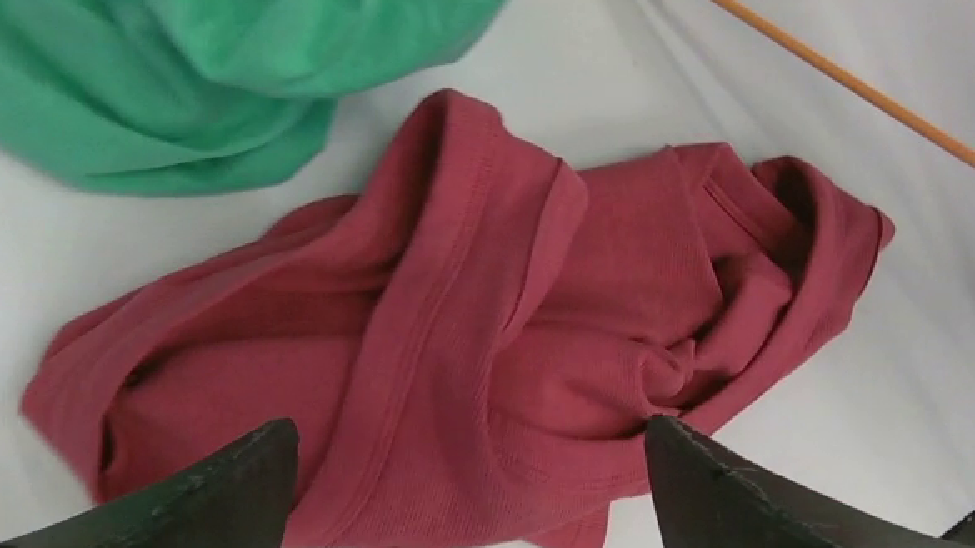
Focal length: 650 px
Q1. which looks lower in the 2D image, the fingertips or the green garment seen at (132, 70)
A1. the fingertips

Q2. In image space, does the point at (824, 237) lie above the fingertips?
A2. yes

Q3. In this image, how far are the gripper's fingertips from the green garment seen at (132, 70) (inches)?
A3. 6.7 inches

